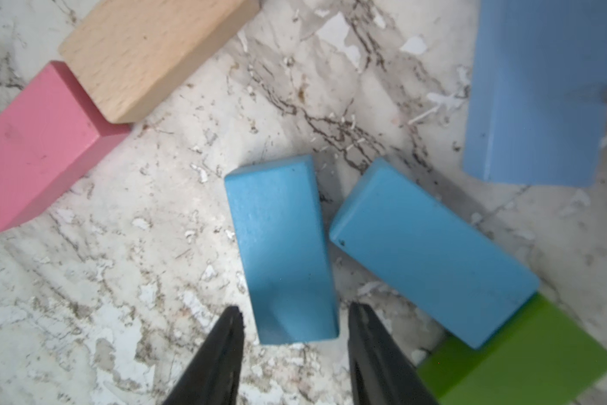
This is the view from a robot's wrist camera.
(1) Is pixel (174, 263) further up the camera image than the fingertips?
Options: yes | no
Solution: yes
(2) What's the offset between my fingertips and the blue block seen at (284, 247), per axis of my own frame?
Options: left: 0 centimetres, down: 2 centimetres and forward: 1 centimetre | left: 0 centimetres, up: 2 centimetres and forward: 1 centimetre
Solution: left: 0 centimetres, up: 2 centimetres and forward: 1 centimetre
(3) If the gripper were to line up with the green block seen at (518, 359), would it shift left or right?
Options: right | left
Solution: right
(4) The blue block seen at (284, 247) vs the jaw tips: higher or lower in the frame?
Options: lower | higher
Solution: higher
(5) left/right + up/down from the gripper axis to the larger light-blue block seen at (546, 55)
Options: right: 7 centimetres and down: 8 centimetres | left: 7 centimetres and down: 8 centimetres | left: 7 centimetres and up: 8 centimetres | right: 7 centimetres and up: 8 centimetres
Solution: right: 7 centimetres and up: 8 centimetres
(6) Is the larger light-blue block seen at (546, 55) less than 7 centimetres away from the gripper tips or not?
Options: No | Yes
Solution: No
